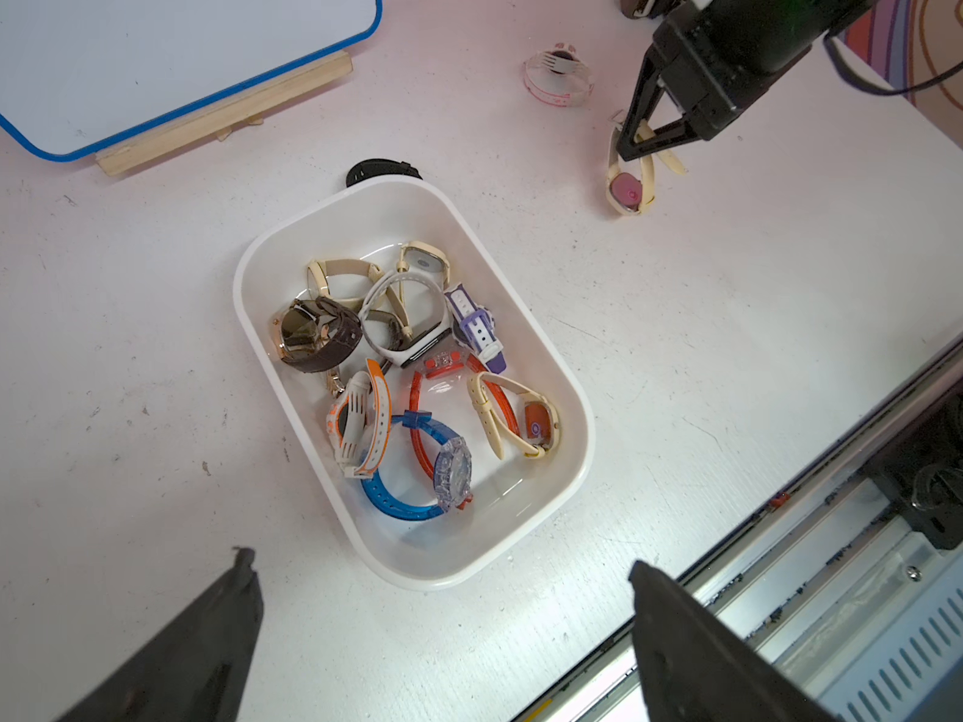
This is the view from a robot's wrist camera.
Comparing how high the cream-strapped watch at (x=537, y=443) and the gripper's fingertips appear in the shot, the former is higher.
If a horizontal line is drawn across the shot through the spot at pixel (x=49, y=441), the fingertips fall below it.
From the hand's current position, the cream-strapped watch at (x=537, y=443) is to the right.
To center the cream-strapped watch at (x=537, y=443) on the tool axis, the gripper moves 7 cm to the right and 10 cm down.
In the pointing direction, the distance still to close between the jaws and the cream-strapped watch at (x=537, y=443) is 18 cm.
